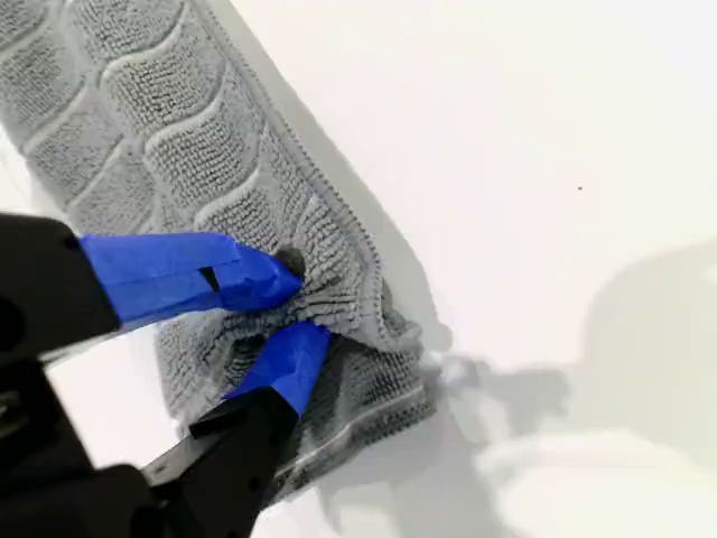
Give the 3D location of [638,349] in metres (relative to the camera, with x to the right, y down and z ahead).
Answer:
(0.072, 0.021, 0.133)

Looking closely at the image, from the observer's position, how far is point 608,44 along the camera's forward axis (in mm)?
125

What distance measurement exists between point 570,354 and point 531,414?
0.022m

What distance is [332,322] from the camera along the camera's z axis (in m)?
0.142

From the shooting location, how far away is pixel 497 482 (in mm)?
156

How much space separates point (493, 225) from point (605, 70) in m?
0.047

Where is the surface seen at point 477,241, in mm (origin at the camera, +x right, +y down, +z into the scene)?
(33, -8, 147)

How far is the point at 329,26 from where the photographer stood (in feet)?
0.512

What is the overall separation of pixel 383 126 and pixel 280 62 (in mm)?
42

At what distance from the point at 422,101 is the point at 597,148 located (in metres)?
0.049

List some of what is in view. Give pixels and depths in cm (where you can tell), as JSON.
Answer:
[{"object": "table", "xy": [538, 135], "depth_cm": 13.7}, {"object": "towel", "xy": [147, 112]}]

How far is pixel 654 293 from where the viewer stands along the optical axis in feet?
0.423

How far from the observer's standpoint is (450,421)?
15.9 cm

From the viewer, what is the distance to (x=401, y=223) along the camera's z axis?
0.156m

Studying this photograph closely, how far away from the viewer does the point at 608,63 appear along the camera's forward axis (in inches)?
4.94
